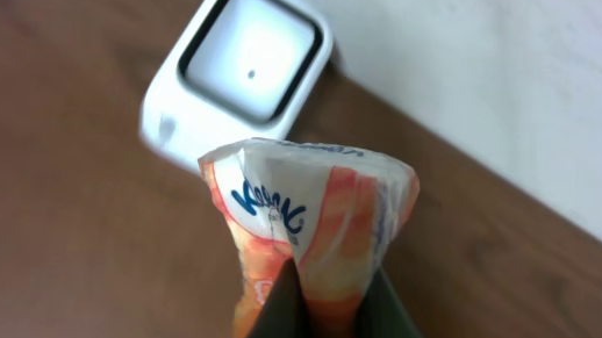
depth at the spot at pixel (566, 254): 13.9 in
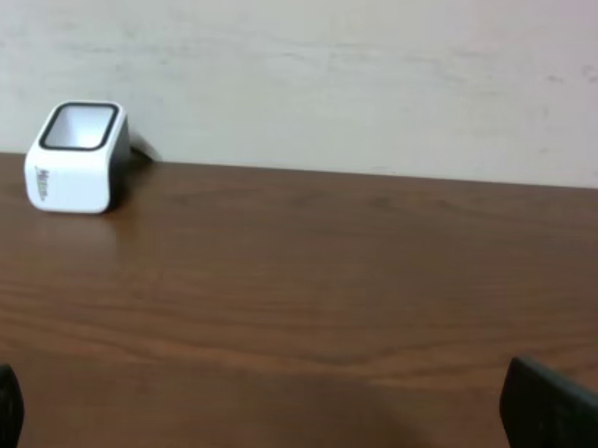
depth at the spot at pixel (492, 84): 22.1 in
